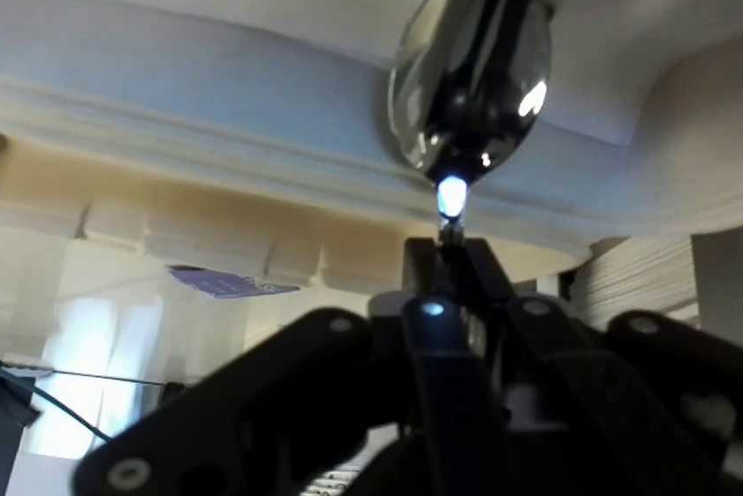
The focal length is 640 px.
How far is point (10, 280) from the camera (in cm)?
51.7
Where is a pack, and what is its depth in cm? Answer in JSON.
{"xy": [150, 43], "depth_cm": 15.4}
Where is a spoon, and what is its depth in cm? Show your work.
Location: (472, 65)
Edges: (400, 41), (533, 124)
Apparent size = √((533 - 400)² + (124 - 41)²) = 157 px
Real size ≈ 3.7 cm
Distance from the camera = focal length · real size / apparent size = 640 · 3.7 / 157 = 15.1 cm
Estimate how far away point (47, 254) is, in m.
0.431
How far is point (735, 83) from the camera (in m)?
0.150
